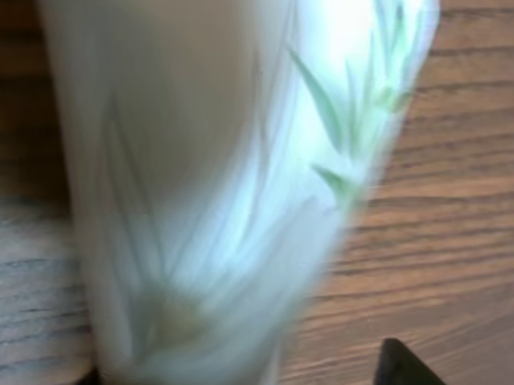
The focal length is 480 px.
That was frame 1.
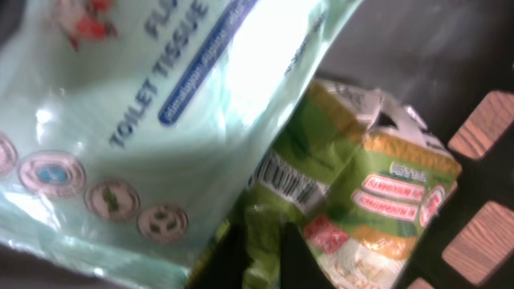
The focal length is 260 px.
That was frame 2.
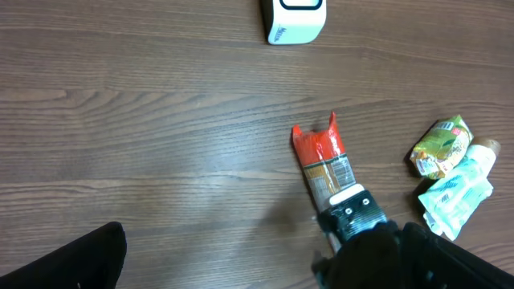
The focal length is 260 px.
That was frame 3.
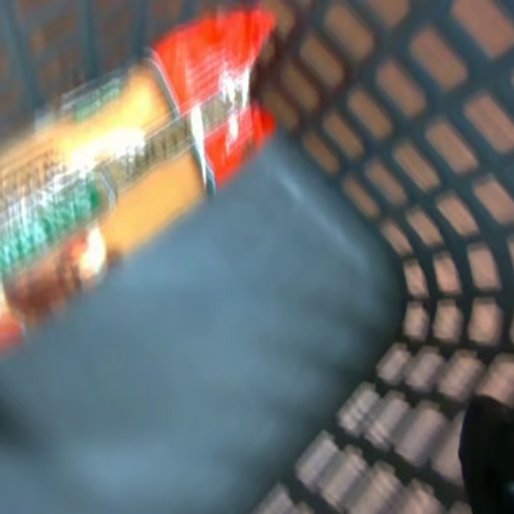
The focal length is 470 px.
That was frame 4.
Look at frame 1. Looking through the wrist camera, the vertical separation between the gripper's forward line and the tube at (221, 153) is 3.7 cm up.
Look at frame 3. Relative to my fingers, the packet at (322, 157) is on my right.
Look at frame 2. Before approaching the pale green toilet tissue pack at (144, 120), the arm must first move 3.2 cm to the left and 4.5 cm up.
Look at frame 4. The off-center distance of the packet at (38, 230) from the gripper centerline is 7.8 cm to the left.
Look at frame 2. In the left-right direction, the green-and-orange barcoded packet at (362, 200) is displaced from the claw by 3.1 cm to the right.
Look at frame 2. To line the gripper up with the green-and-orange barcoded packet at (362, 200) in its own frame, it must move 2.5 cm up.
